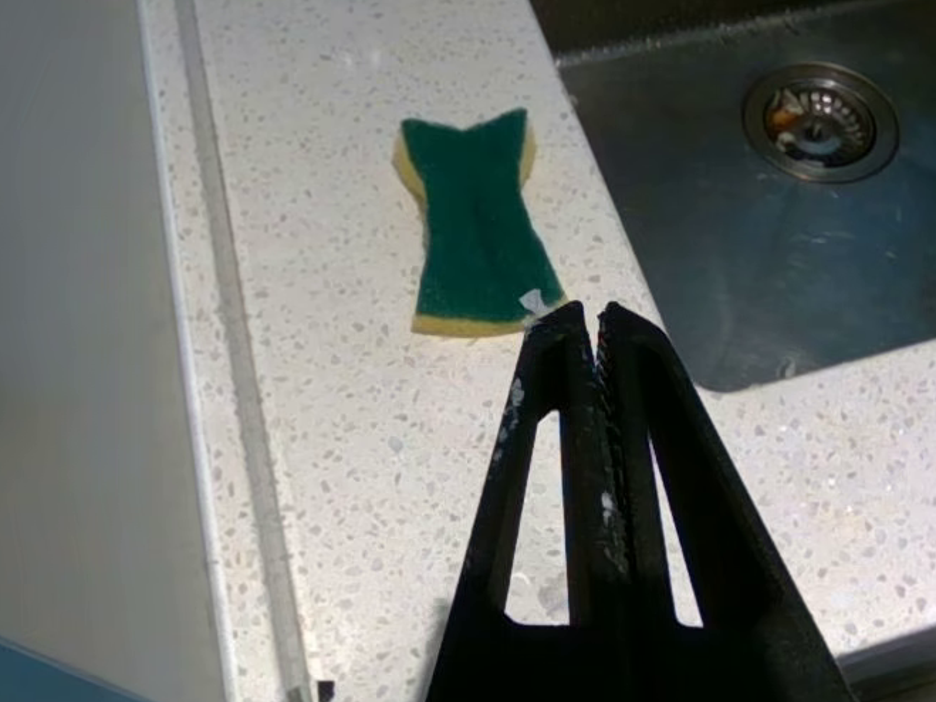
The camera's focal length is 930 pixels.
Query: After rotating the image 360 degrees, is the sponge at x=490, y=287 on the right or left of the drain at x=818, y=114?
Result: Left
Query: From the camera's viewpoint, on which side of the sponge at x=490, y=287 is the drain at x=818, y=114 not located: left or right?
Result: Left
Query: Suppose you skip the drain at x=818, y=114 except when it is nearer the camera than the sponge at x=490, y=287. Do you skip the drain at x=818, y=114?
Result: Yes
